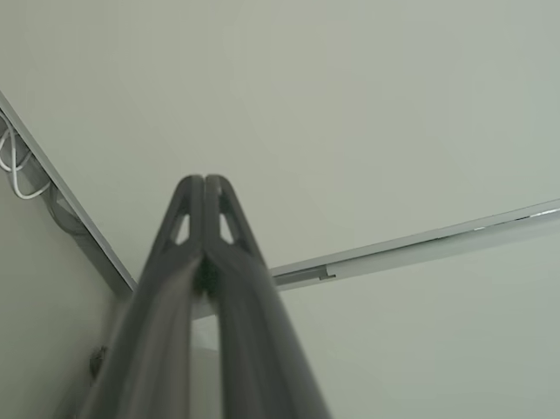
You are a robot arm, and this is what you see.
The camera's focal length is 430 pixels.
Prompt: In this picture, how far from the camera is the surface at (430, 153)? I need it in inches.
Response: 31.1 in or so.

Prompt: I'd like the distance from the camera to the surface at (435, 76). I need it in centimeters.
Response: Approximately 69.7 cm.

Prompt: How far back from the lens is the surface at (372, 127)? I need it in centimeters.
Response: 74.6 cm or so.

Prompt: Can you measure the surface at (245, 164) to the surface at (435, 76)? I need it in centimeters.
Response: It's about 34.4 cm.

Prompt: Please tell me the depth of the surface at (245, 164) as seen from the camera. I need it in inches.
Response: Approximately 30.5 in.

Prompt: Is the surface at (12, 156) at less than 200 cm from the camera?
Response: Yes

